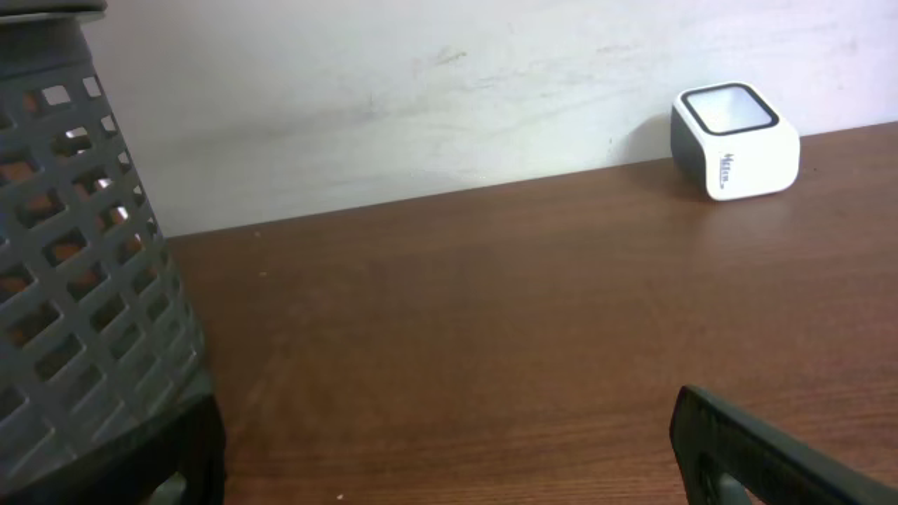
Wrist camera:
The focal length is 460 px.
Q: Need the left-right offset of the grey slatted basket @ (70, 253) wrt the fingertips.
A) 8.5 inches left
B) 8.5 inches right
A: A
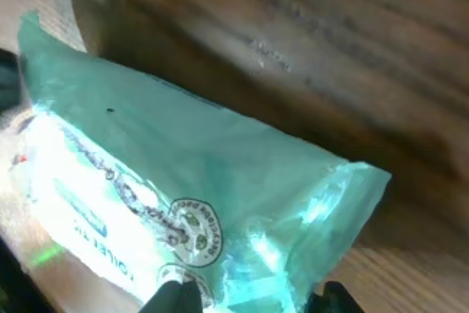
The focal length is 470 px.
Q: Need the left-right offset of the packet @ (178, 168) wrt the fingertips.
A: 0.6 inches left
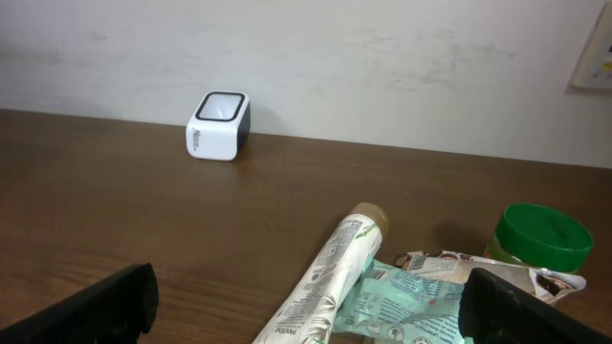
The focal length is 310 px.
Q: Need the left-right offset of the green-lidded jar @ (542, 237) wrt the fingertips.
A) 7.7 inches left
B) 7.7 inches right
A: B
